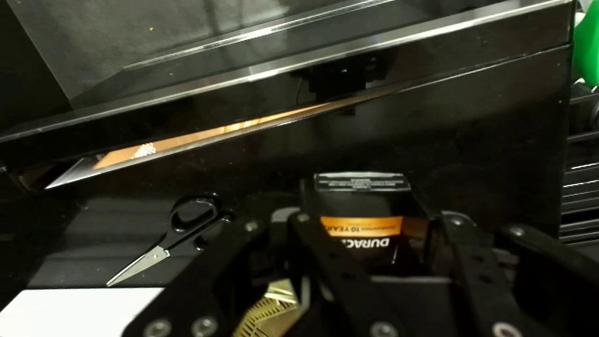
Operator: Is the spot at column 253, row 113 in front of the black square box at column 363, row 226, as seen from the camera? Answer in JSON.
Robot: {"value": false}
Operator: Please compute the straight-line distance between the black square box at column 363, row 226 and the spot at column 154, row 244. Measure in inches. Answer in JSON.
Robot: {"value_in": 9.5}
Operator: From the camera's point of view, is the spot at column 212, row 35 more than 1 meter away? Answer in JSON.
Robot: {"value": false}
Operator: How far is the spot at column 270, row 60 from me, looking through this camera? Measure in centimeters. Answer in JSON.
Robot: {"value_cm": 26.5}
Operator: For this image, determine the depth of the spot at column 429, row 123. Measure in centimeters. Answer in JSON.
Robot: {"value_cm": 24.9}
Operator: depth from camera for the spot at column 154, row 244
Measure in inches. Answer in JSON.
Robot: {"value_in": 12.7}
